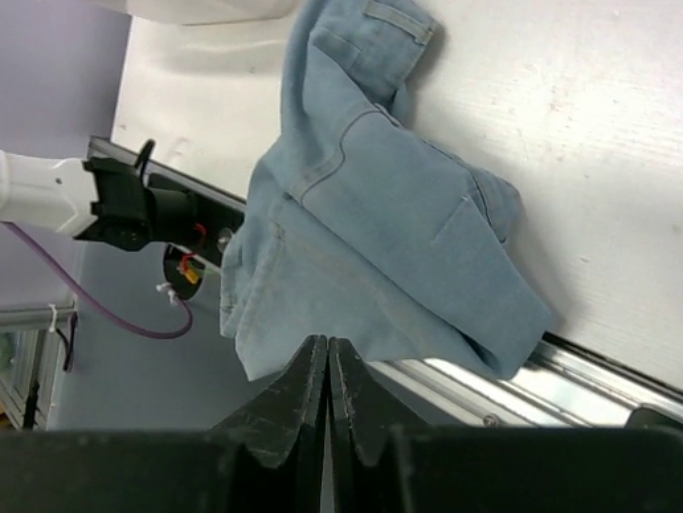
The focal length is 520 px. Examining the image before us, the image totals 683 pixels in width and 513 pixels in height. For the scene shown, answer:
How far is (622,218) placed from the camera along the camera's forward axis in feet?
1.149

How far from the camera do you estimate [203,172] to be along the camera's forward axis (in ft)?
2.091

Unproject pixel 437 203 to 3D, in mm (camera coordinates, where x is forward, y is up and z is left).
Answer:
(349, 35, -64)

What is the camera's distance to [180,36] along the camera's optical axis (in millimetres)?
670

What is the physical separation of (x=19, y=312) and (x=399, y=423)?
889mm

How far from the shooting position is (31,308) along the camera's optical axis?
819mm

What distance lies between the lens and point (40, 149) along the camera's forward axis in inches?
29.98

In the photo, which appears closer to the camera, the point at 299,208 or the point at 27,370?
the point at 299,208

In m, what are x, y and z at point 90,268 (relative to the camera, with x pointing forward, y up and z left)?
(0.823, -0.019, 0.403)

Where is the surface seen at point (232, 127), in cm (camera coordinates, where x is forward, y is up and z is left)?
(60.3, 14.8, 12.6)

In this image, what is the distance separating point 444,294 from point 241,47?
1.303 ft

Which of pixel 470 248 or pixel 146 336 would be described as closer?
pixel 470 248

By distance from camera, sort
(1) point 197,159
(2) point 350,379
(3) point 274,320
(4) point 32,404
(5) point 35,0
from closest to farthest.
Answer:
(2) point 350,379, (3) point 274,320, (1) point 197,159, (5) point 35,0, (4) point 32,404

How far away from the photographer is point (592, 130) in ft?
1.190

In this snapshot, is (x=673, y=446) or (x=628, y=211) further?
(x=628, y=211)

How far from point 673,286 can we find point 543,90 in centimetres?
16.2

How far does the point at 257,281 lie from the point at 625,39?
0.344 m

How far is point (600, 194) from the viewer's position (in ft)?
1.177

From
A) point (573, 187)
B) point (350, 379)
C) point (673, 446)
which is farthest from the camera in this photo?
point (573, 187)

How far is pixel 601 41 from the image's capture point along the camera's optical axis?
0.361 meters

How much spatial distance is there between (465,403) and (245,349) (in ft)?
0.679

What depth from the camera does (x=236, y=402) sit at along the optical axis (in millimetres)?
593

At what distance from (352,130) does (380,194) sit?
1.99 inches
